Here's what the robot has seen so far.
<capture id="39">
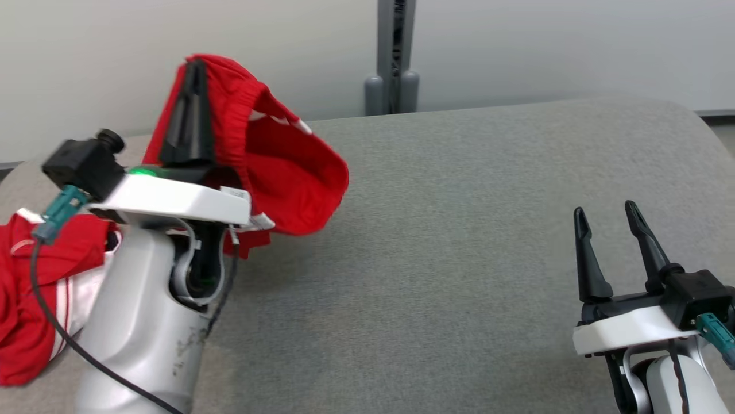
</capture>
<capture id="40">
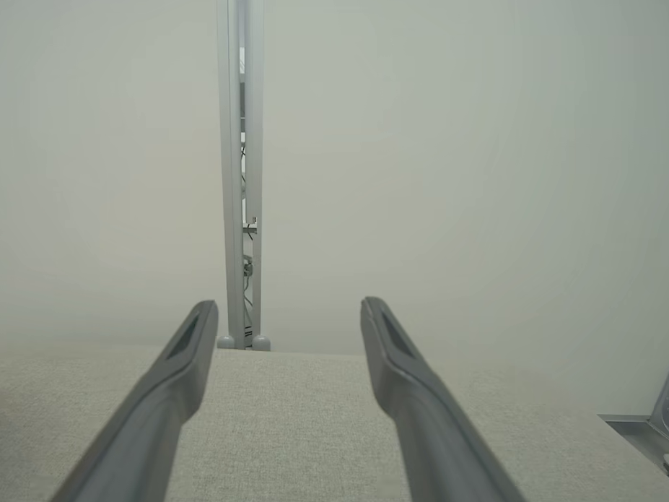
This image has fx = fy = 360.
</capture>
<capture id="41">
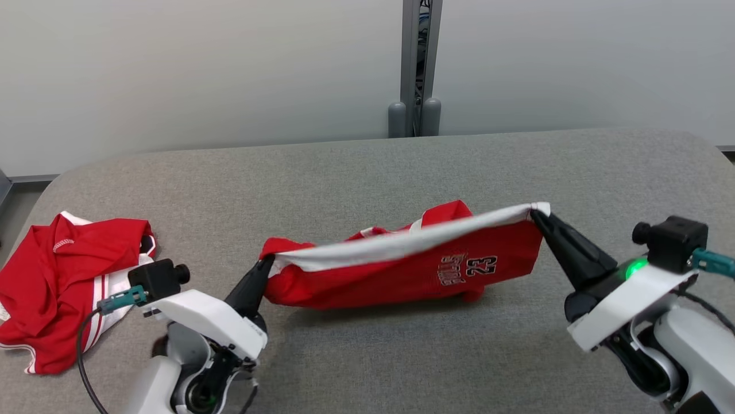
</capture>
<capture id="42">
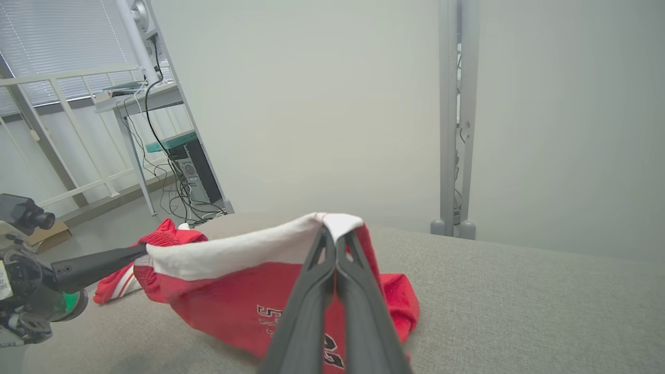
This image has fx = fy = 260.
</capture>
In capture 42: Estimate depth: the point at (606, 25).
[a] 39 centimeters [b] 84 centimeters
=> [a]
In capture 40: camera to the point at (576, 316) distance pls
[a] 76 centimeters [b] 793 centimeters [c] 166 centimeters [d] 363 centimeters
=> [a]
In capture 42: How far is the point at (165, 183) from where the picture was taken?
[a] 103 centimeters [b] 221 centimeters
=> [b]
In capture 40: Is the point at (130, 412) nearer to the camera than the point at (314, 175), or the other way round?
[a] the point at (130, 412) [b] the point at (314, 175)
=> [a]
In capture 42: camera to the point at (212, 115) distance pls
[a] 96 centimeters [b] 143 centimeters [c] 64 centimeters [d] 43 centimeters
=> [a]
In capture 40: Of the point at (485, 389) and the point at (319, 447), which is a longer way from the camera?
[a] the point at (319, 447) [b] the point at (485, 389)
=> [b]
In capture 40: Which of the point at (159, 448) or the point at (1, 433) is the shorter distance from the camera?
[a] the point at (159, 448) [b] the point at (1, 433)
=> [a]
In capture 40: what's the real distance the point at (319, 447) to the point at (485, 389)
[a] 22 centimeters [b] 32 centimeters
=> [a]
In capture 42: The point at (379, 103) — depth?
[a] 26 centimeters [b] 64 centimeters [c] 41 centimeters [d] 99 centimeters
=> [b]
